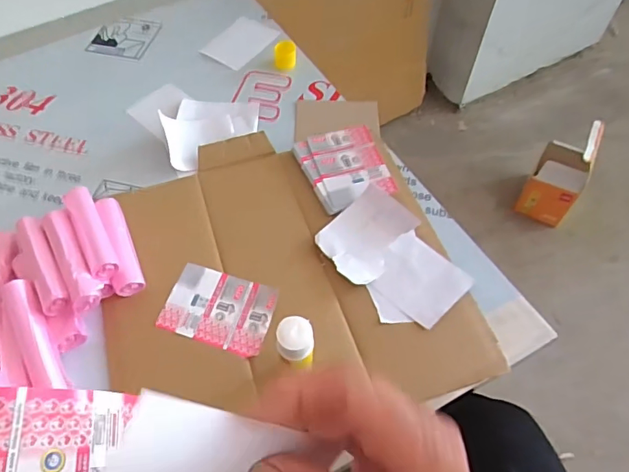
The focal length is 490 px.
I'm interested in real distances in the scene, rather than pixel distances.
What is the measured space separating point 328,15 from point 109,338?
33.45 inches

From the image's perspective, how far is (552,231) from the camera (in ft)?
3.622

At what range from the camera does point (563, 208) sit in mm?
1065

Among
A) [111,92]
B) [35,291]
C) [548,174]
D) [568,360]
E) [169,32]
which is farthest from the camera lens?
[548,174]

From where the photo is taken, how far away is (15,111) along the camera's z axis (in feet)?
2.138

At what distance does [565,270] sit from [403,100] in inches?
21.13

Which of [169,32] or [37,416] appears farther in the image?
[169,32]

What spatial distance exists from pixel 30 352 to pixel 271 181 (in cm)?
31.5

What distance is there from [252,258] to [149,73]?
0.349 metres

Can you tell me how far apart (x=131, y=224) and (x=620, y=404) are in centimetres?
86.8

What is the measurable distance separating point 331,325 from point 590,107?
1.162 metres

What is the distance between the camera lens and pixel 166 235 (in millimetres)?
541

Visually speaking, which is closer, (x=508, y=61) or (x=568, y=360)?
(x=568, y=360)

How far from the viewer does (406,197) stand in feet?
1.891

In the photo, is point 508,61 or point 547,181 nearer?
point 547,181

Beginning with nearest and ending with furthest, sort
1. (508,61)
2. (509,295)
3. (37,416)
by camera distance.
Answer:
(37,416)
(509,295)
(508,61)

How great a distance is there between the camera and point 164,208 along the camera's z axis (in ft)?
1.851

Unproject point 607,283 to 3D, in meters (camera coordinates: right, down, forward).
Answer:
(0.586, 0.094, 1.044)

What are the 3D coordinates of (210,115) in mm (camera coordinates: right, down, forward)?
(-138, -160, 648)

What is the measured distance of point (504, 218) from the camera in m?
1.123

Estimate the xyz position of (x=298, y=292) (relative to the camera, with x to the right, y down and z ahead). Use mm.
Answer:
(-17, 58, 512)

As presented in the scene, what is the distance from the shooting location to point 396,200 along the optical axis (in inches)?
21.99

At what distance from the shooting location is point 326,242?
0.534 metres
